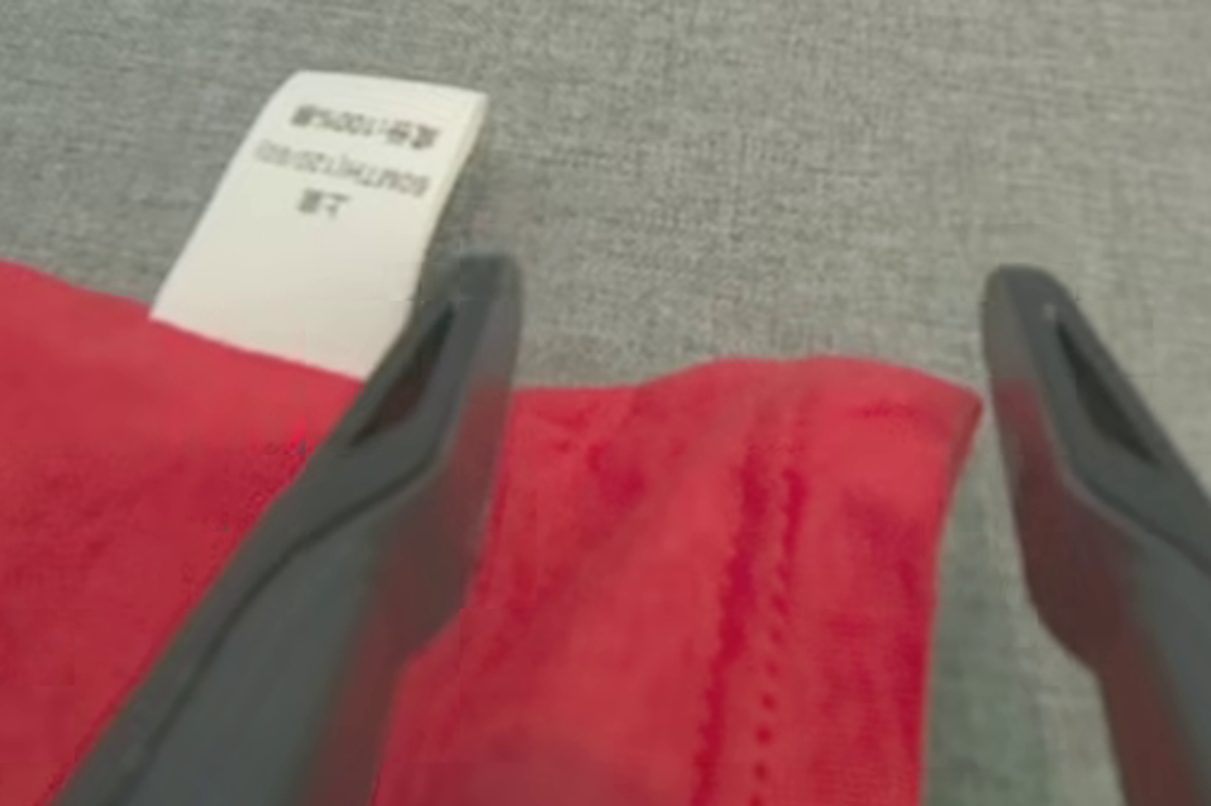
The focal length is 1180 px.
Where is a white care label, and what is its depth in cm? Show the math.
Pixel: (323, 220)
Edges: (262, 353), (372, 78)
Apparent size = √((372 - 262)² + (353 - 78)²) = 296 px
Physical size ≈ 3.0 cm
Distance = focal length · physical size / apparent size = 1180 · 3.0 / 296 = 12.0 cm
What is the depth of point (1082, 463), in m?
0.083
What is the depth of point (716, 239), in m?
0.132
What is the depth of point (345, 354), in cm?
11.3
